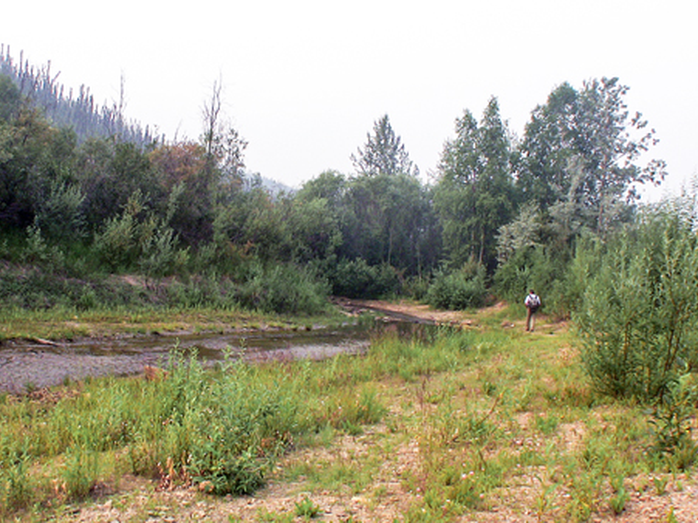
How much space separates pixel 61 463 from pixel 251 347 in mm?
10547

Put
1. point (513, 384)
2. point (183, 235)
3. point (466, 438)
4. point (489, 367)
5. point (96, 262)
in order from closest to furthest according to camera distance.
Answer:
point (466, 438)
point (513, 384)
point (489, 367)
point (96, 262)
point (183, 235)

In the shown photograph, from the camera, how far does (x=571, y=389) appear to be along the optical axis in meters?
7.62

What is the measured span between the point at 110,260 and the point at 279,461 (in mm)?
18893

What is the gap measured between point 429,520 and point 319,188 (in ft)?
164

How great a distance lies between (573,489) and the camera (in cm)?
423

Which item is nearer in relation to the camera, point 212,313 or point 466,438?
point 466,438

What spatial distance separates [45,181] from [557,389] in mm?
22069

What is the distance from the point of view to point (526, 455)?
200 inches

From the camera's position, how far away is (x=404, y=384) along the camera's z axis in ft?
32.4

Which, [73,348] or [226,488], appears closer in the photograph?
[226,488]

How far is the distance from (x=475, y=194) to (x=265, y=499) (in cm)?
4343

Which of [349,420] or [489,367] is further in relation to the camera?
[489,367]

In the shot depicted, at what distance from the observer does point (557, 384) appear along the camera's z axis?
840 cm

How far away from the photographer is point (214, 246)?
84.0 feet

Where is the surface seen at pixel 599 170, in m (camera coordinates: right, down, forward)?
(22.09, -8.05, 44.62)

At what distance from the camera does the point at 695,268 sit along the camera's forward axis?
636 centimetres

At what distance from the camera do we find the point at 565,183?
4396 centimetres

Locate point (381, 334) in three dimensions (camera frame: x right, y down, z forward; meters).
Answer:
(1.13, 2.64, 17.27)

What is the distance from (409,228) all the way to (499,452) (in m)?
49.9

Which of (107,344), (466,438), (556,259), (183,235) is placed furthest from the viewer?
(556,259)

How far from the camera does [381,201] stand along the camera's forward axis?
51.8 meters

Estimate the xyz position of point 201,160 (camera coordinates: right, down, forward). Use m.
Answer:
(-9.43, -6.49, 29.64)
